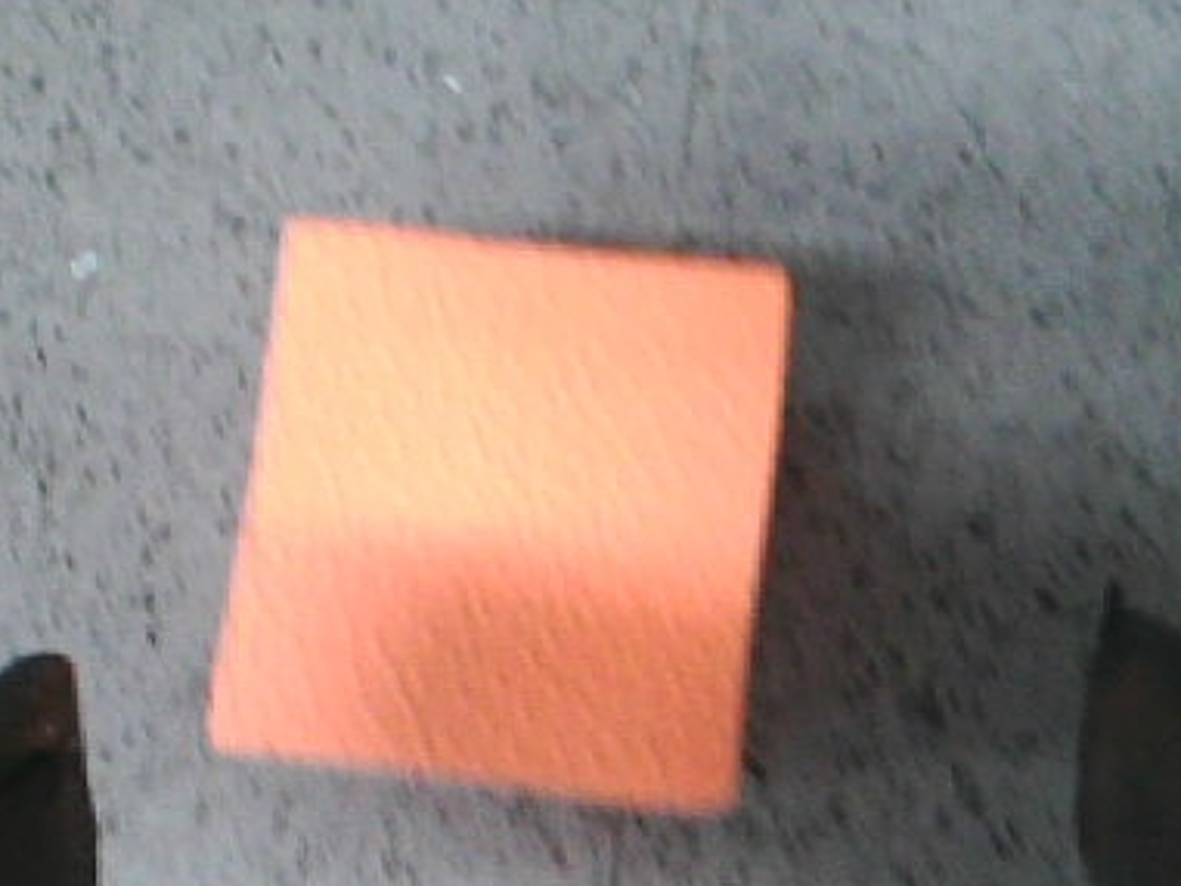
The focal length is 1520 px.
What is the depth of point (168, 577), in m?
0.235
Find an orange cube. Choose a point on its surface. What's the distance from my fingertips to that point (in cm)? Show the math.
Where the fingertips would meet: pixel (596, 748), depth ≈ 11.7 cm
Orange cube: pixel (494, 583), depth ≈ 17.2 cm
Ahead = object depth − fingertip depth = 17.2 − 11.7 = 5.5 cm
Right of the fingertips ≈ -1.0 cm
Down from the fingertips ≈ -0.3 cm
Total distance = √(ahead² + right² + down²) = √(5.5² + (-1.0)² + (-0.3)²) = 5.6 cm
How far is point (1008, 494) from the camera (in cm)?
23.0
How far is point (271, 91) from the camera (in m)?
0.252
